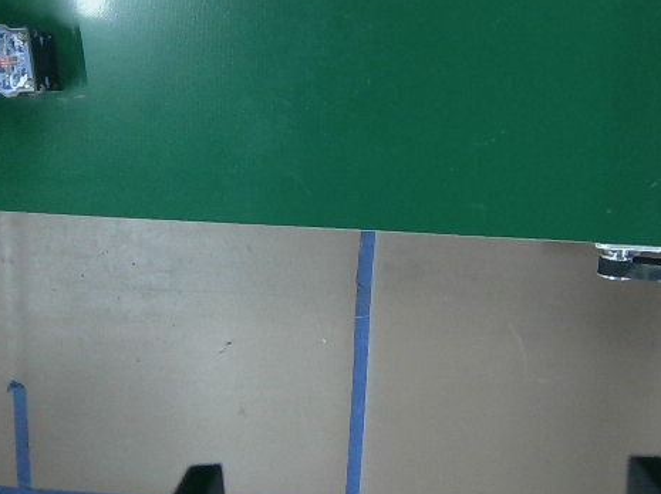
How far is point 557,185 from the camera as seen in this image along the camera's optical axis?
1.172ft

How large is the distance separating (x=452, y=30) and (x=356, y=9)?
0.173ft

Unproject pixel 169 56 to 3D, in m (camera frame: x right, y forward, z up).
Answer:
(-0.088, 0.366, 0.105)

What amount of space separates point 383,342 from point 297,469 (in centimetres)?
11.6

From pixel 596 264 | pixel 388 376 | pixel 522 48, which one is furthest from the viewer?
pixel 388 376

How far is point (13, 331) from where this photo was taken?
48.6cm

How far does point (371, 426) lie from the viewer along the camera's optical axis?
1.560ft

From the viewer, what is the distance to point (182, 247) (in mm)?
462

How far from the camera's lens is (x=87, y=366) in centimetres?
48.7

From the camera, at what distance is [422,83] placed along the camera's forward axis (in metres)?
0.35

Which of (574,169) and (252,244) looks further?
(252,244)

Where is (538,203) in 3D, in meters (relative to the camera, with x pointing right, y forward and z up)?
(0.115, 0.360, 0.024)

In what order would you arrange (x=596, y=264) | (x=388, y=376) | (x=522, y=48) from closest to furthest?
(x=522, y=48), (x=596, y=264), (x=388, y=376)

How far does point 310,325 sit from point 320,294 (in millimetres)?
24

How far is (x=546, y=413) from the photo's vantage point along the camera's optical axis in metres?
0.46

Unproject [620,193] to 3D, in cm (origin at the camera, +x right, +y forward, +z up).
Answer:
(16.0, 35.5, 2.9)

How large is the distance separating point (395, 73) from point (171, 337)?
0.25 m

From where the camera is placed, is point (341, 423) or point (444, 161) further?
point (341, 423)

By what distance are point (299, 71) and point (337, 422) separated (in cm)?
25.2

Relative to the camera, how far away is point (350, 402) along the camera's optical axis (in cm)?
47.3

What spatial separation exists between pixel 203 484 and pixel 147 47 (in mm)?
290

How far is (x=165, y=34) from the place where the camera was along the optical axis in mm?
365
